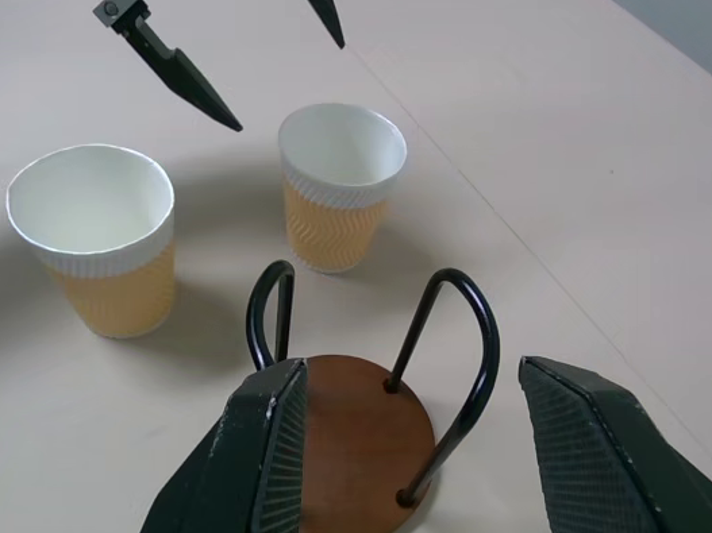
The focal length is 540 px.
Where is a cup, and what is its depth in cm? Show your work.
Location: (89, 205)
Edges: (54, 152), (170, 308)
Apparent span = √((170 - 54)² + (308 - 152)²) = 194 px
True span ≈ 9.6 cm
Depth = focal length · true span / apparent span = 540 · 9.6 / 194 = 26.7 cm
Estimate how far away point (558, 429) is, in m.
0.087
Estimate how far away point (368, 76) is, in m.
0.462
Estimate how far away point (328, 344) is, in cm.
31.6
